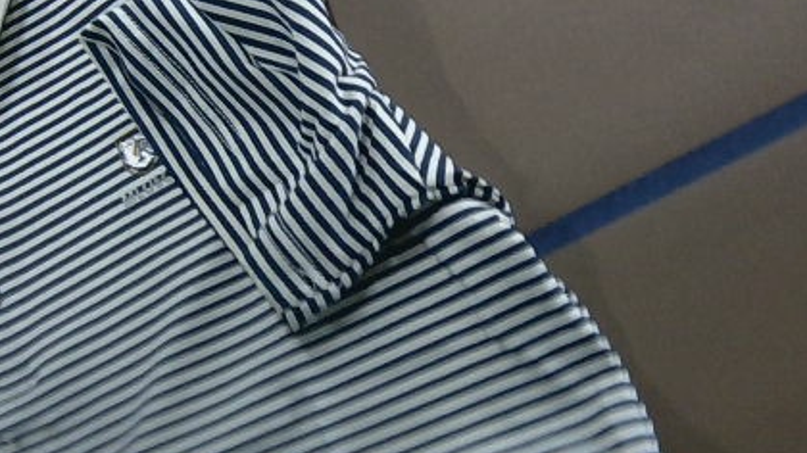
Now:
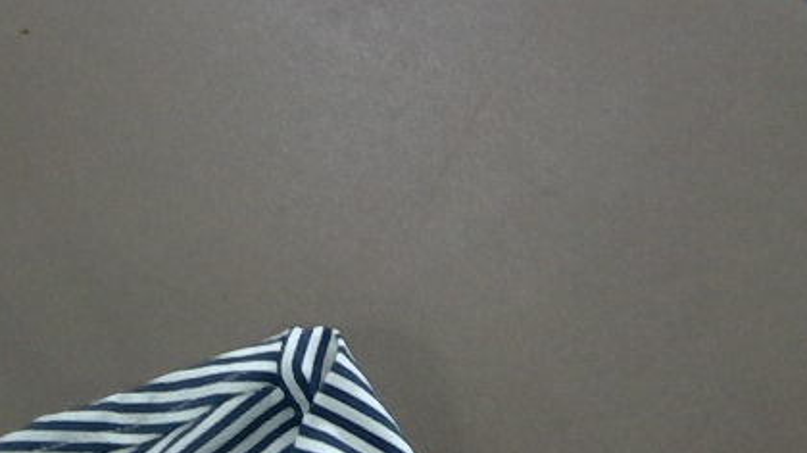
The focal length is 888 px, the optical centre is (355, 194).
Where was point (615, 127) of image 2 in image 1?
out of view
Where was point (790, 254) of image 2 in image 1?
out of view
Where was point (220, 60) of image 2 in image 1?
out of view
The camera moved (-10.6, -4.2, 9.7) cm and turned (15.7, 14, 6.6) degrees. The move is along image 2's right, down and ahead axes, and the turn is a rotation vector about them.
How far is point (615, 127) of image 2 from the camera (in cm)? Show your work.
Match in image 1: out of view, so can't triangulate
Estimated depth ≈ 27.5 cm
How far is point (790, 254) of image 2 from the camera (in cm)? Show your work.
Match in image 1: out of view, so can't triangulate
Estimated depth ≈ 25.1 cm
